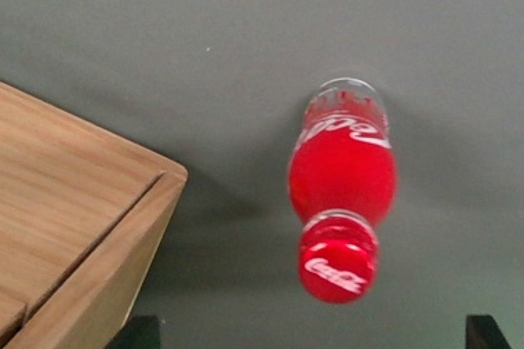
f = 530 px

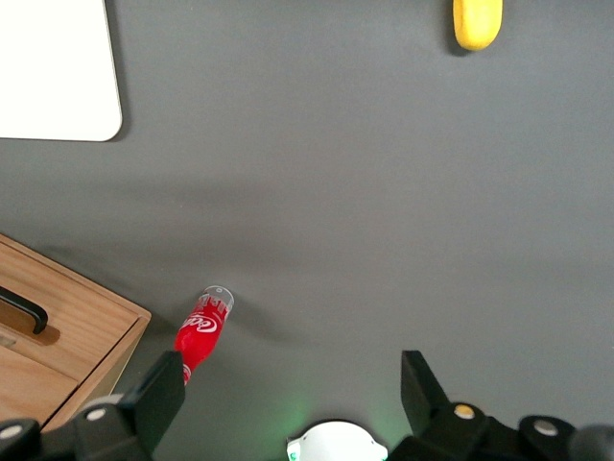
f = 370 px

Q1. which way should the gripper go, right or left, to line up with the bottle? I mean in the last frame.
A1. left

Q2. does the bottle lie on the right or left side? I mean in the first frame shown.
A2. right

